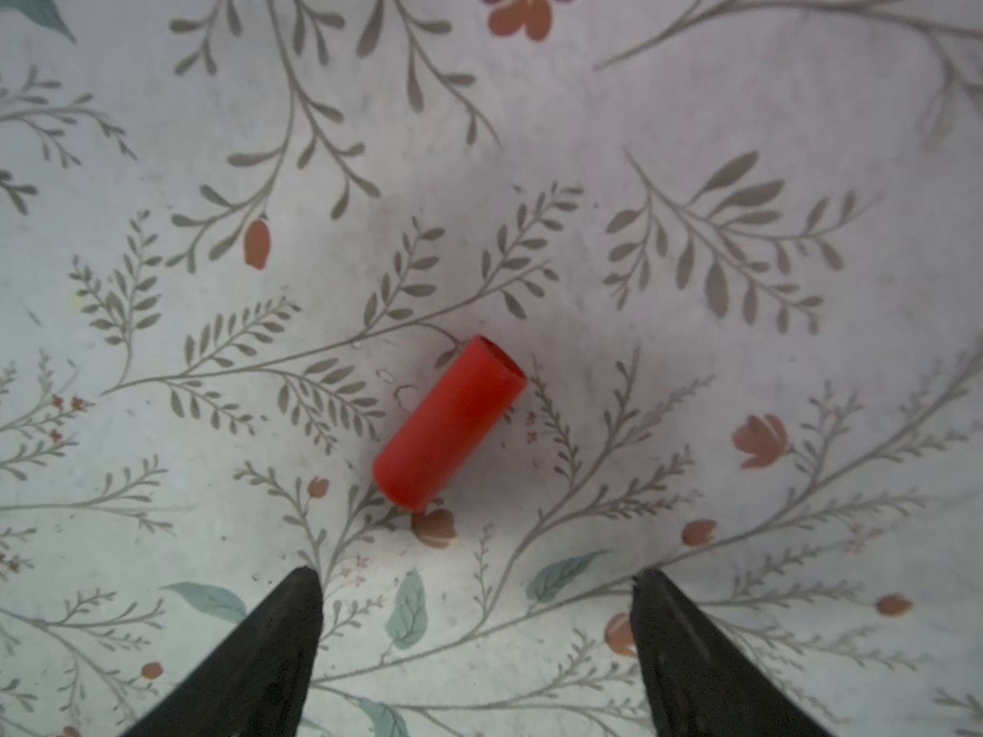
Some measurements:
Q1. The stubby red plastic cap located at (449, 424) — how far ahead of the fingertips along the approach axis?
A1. Approximately 17 millimeters.

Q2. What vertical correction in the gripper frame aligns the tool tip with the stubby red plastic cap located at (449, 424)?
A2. 32 millimeters up.

